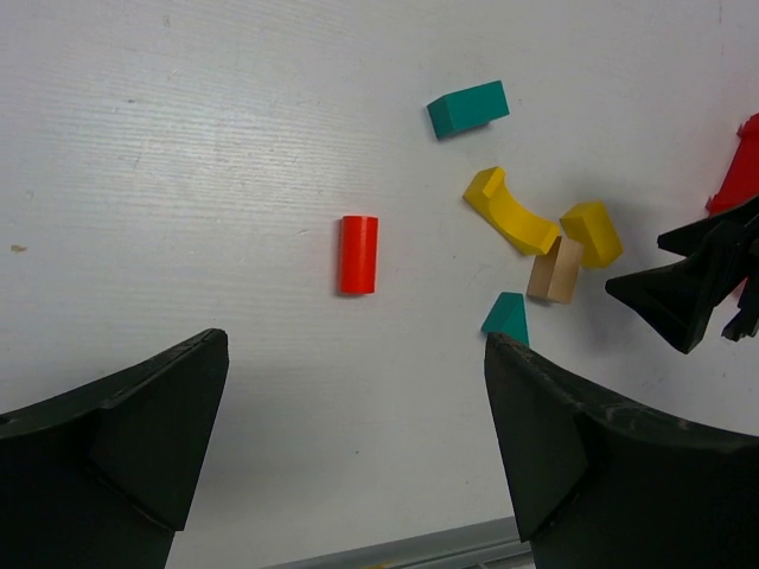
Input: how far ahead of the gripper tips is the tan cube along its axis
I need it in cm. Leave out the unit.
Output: 16.1
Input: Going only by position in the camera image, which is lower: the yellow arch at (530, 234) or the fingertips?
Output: the fingertips
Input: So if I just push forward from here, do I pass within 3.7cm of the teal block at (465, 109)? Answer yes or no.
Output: no
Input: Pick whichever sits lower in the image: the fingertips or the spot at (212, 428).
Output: the spot at (212, 428)
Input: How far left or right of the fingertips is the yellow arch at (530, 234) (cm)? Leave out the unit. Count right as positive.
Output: 12.7
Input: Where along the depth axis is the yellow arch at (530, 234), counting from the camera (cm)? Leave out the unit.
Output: 35.8
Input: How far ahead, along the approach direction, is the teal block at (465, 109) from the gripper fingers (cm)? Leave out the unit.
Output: 21.8
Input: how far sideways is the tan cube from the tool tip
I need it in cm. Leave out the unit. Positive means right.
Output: 15.0
